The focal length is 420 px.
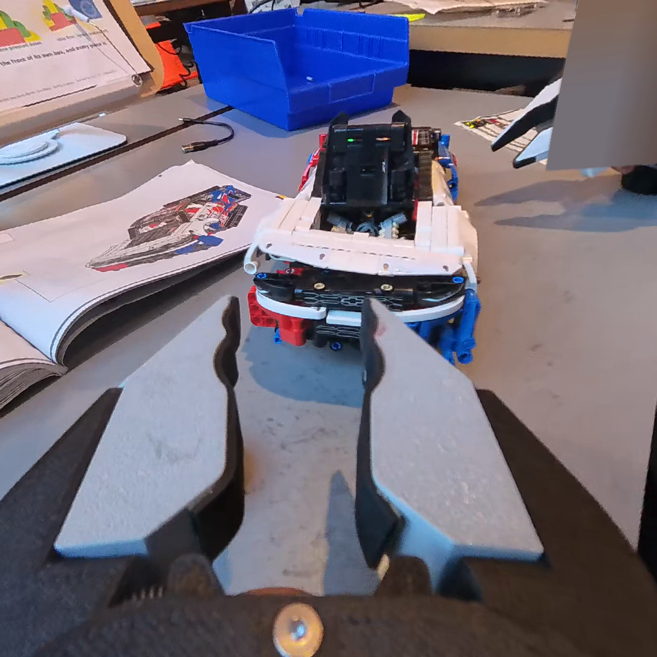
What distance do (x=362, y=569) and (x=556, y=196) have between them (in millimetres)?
373

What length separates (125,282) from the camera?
262 millimetres

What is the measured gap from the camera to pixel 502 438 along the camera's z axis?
0.272ft

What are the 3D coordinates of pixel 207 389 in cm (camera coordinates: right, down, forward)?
(-2.7, 1.4, 9.0)

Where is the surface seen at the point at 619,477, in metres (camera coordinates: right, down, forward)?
(0.128, 0.067, 0.194)

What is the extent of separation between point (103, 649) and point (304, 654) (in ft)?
0.08

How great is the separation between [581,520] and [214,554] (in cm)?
6.2

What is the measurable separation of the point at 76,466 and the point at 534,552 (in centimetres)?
7.6

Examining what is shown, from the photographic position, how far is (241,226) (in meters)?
0.36

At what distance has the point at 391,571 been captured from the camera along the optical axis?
0.194 ft

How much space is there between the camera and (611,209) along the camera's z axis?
380 millimetres

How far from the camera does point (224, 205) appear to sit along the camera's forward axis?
1.312 ft

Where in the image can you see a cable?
(206, 139)

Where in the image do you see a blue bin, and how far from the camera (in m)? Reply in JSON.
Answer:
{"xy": [300, 64], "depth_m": 0.785}

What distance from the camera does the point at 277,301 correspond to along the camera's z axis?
21.0 centimetres

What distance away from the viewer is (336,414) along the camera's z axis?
0.720 ft
